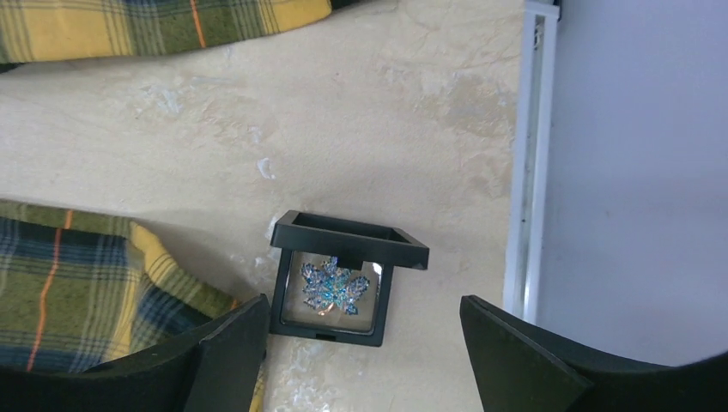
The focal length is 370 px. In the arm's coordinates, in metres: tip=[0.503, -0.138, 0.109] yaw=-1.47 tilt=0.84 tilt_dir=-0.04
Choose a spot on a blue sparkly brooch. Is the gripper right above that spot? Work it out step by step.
Blue sparkly brooch: pixel (335, 287)
Going straight down, the gripper lands at: (344, 282)
Offset right in the image ≈ -0.005 m
Offset up in the image ≈ -0.002 m
Image right, in the arm's axes = (cos(yaw), sin(yaw)) = (cos(-1.47), sin(-1.47)) = (0.101, -0.995)
Image up, in the arm's axes = (-sin(yaw), cos(yaw)) = (0.995, 0.101)
Move = offset right * image right + offset up * image up = -0.005 * (0.101, -0.995) + (-0.002) * (0.995, 0.101) = (-0.002, 0.005) m
Goal = tip + move = (0.503, -0.138) + (-0.002, 0.005) = (0.501, -0.133) m
Length of the move = sqrt((-0.002)^2 + 0.005^2) = 0.005 m
Lined up (within 0.02 m)? 0.005 < 0.02, so yes
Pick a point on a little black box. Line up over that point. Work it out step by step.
Little black box: pixel (348, 243)
Going straight down, the gripper lands at: (344, 282)
Offset right in the image ≈ -0.006 m
Offset up in the image ≈ 0.024 m
Image right, in the arm's axes = (cos(yaw), sin(yaw)) = (cos(-1.47), sin(-1.47)) = (0.101, -0.995)
Image up, in the arm's axes = (-sin(yaw), cos(yaw)) = (0.995, 0.101)
Move = offset right * image right + offset up * image up = -0.006 * (0.101, -0.995) + 0.024 * (0.995, 0.101) = (0.023, 0.008) m
Goal = tip + move = (0.503, -0.138) + (0.023, 0.008) = (0.526, -0.130) m
Length of the move = sqrt(0.023^2 + 0.008^2) = 0.024 m
Already lined up (within 0.02 m)? 0.024 >= 0.02, so no
